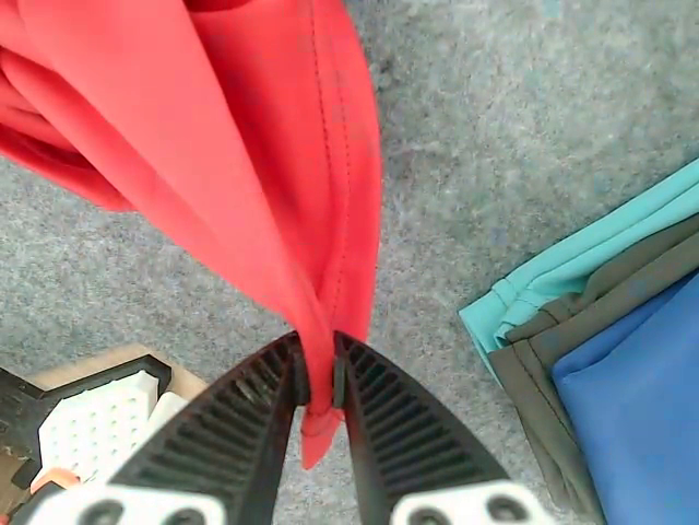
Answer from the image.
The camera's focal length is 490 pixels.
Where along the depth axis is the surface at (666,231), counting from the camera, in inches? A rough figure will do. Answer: 8
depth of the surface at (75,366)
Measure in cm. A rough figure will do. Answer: 24
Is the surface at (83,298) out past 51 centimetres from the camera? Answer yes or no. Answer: No
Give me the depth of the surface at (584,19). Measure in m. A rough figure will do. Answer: 0.19
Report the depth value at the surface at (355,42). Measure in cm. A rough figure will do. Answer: 17
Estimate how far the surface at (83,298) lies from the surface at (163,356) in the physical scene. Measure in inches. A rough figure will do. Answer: 2
